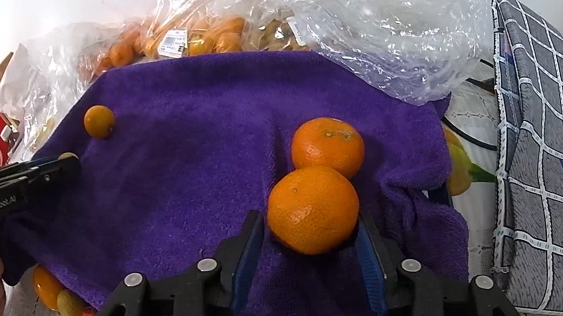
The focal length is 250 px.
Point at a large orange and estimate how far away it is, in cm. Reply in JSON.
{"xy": [314, 204], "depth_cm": 9.9}
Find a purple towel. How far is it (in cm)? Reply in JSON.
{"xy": [197, 150], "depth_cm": 17.3}
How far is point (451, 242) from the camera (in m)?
0.09
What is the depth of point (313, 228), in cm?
9.7
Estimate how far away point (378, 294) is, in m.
0.07
